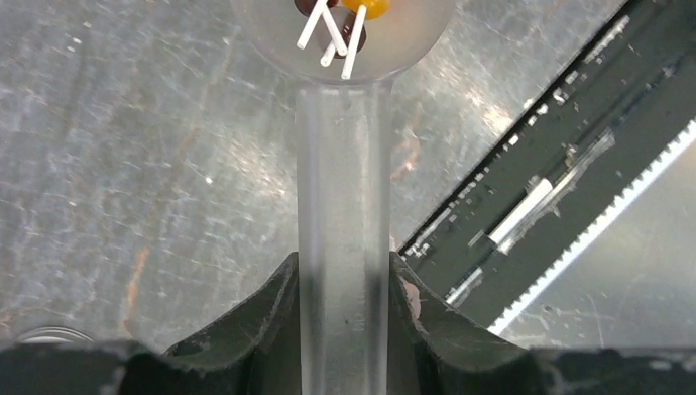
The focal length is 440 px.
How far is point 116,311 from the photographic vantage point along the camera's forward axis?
0.368m

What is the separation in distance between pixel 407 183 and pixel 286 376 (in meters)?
0.291

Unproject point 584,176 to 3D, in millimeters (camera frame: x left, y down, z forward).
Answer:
(-206, -18, 377)

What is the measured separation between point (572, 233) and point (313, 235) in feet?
1.151

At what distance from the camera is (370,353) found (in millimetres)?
114

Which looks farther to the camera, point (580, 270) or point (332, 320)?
point (580, 270)

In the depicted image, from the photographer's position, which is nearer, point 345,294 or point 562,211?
point 345,294

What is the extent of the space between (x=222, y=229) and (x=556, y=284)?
1.004ft

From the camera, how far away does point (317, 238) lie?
11.1 centimetres

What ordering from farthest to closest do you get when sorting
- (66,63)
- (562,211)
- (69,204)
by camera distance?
(562,211), (69,204), (66,63)

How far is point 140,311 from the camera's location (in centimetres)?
37.0

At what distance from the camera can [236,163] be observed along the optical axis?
0.345 metres

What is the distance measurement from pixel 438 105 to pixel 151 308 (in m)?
0.294

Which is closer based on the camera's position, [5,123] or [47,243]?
[5,123]

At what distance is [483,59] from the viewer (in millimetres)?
343

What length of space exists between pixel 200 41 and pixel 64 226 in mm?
182

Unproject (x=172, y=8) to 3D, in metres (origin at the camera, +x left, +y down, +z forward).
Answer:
(0.124, -0.134, 0.311)

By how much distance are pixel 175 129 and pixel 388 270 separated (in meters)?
0.265

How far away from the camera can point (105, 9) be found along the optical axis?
0.306 m

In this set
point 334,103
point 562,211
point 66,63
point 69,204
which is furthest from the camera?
point 562,211

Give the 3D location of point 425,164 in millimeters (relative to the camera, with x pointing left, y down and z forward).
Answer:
(-64, -27, 362)

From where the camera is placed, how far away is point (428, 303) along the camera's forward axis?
0.095 metres

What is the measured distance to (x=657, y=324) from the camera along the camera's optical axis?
0.429 metres
